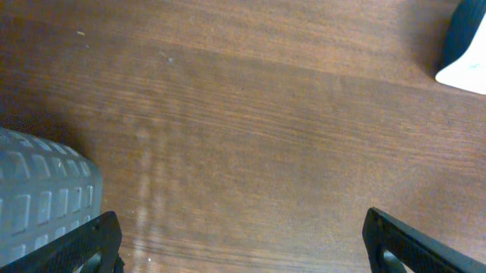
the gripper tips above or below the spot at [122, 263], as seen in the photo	above
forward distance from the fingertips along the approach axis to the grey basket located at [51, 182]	10 cm
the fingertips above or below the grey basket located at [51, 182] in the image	below
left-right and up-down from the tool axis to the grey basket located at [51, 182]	16 cm to the left; 5 cm down
